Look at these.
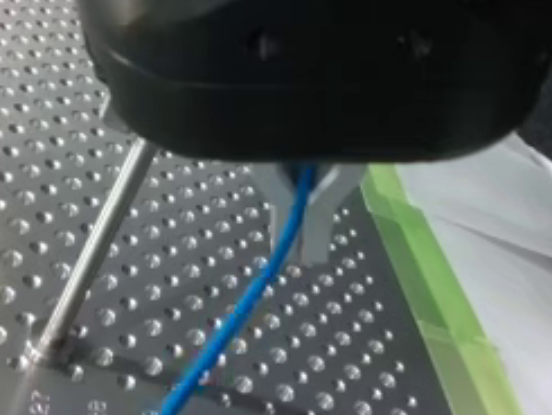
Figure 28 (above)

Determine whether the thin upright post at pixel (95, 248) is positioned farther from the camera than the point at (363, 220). no
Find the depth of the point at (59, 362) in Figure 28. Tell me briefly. 24.7 cm or so.
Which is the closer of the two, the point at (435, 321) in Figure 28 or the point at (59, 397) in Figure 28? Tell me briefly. the point at (59, 397) in Figure 28
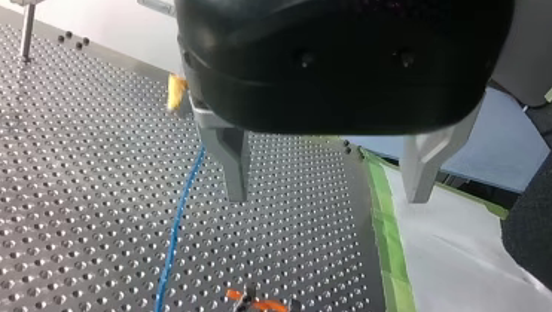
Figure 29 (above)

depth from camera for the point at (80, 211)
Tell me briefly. Looks like 45.6 cm.
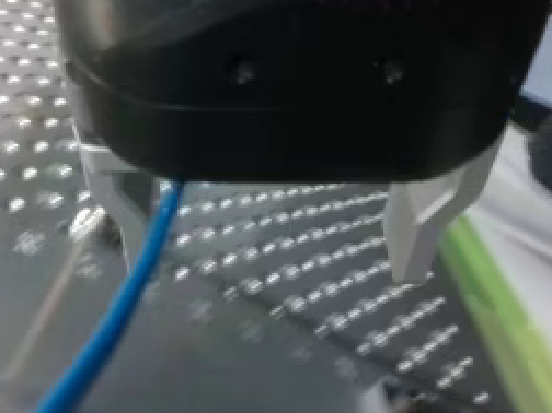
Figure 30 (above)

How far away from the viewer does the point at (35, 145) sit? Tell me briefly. About 24.3 cm.
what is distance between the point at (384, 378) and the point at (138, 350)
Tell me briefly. About 10.3 cm.
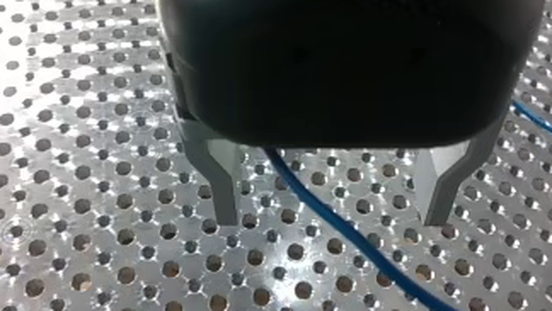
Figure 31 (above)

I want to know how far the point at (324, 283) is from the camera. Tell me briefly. It's roughly 24.3 cm from the lens.
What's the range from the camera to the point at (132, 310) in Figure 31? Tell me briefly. That's 23.3 cm.
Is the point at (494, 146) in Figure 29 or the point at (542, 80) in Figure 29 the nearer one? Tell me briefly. It looks like the point at (494, 146) in Figure 29 is nearer.
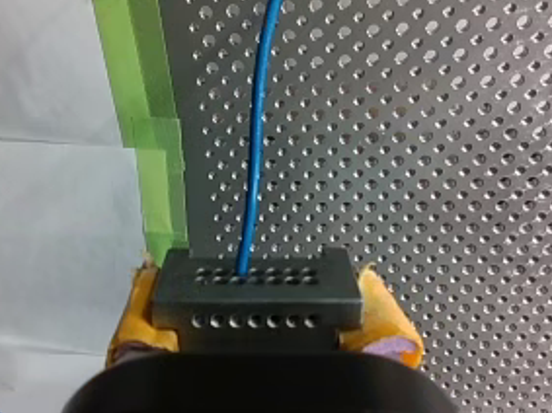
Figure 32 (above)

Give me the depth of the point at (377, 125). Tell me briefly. Roughly 45.5 cm from the viewpoint.
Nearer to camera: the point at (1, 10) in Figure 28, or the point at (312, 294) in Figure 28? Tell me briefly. Looks like the point at (312, 294) in Figure 28.
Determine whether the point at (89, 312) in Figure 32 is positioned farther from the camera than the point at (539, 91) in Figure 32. yes
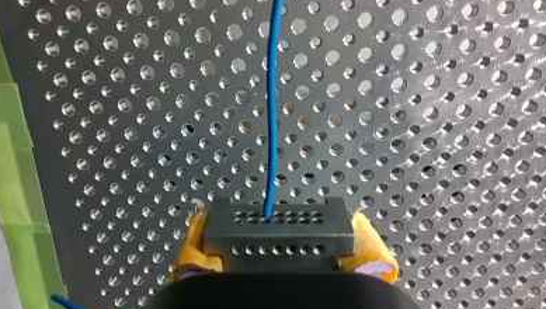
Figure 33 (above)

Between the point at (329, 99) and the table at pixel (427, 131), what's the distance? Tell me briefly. I get 6.8 cm.
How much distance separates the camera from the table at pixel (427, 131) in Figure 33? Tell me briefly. Around 27.7 cm.
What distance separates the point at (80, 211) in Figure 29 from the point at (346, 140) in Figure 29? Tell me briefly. roughly 54.8 cm
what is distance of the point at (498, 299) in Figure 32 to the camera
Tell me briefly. It's 51.6 cm away.
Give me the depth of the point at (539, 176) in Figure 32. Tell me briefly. The depth is 46.0 cm.
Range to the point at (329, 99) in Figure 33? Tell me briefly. Somewhere near 27.5 cm.
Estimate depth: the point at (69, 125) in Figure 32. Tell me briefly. Its depth is about 48.3 cm.
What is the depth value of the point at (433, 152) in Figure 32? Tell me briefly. I'd say 46.0 cm.
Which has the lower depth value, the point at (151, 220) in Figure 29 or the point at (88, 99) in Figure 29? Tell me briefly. the point at (151, 220) in Figure 29
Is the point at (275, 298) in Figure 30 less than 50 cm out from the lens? yes
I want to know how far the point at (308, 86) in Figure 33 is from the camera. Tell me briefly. I'd say 27.3 cm.
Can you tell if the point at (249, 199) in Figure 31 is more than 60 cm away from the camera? no
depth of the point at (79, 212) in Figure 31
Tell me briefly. Its depth is about 25.8 cm.
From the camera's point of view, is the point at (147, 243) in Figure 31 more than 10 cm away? yes
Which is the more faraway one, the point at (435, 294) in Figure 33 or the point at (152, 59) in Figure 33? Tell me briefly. The point at (435, 294) in Figure 33 lies farther out.
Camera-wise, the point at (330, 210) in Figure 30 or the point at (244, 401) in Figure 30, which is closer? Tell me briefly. The point at (244, 401) in Figure 30 sits closer.
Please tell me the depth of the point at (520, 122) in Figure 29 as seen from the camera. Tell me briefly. Estimated at 118.8 cm.
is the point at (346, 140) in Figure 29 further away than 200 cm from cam no
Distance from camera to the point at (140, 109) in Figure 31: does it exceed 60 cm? no
